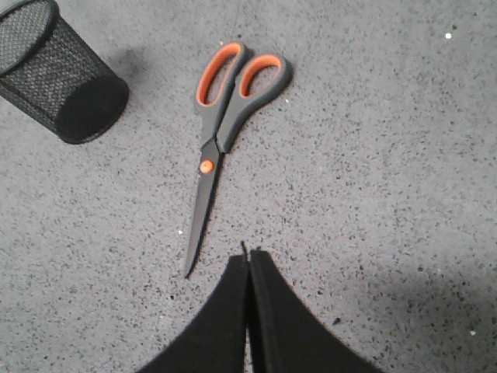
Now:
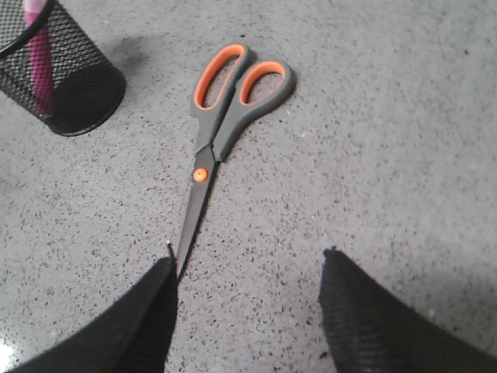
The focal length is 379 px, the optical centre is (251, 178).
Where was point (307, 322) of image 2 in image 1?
[319, 292]
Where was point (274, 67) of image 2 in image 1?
[270, 61]
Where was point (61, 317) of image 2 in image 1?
[84, 312]
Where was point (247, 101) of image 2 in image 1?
[246, 94]
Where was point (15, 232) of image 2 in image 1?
[37, 239]
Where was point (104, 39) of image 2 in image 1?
[109, 53]
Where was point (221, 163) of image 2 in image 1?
[226, 154]
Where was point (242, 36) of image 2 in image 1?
[239, 36]
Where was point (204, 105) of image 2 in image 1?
[206, 102]
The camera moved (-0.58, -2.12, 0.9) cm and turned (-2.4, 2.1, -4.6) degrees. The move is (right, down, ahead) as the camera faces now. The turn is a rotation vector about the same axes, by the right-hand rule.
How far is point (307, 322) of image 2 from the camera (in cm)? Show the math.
Match in image 1: (319, 292)
Lens distortion: small
Without the rotation = (319, 292) rotated by (2.4, -2.1, 4.6) degrees = (296, 279)
Parallax in y = 279 - 322 = -43 px
Pixels from centre = 279 - 178 = 101 px
Depth = (focal length * move down - pixels from centre * move ahead) / parallax = (379 * (-2.12) - 101 * 0.9) / (-43) = (-803.48 - 90.9) / (-43) = -894.38 / (-43) = 20.8 cm
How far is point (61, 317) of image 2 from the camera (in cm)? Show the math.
Match in image 1: (84, 312)
Lens distortion: small
Without the rotation = (84, 312) rotated by (2.4, -2.1, 4.6) degrees = (60, 282)
Parallax in y = 282 - 317 = -35 px
Pixels from centre = 282 - 178 = 104 px
Depth = (focal length * move down - pixels from centre * move ahead) / parallax = (379 * (-2.12) - 104 * 0.9) / (-35) = (-803.48 - 93.6) / (-35) = -897.08 / (-35) = 25.6 cm
